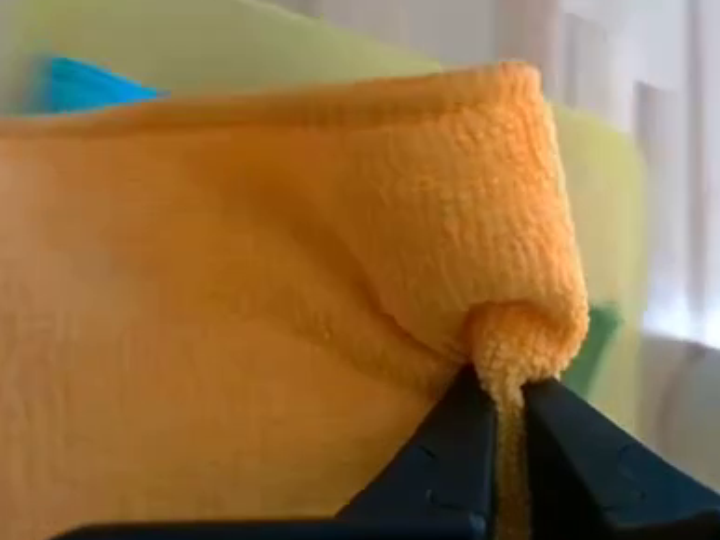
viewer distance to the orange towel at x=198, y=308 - 13 centimeters
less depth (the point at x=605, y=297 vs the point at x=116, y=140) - The point at x=116, y=140
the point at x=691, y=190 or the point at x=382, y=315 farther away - The point at x=691, y=190
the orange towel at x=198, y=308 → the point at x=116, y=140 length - 4 centimeters
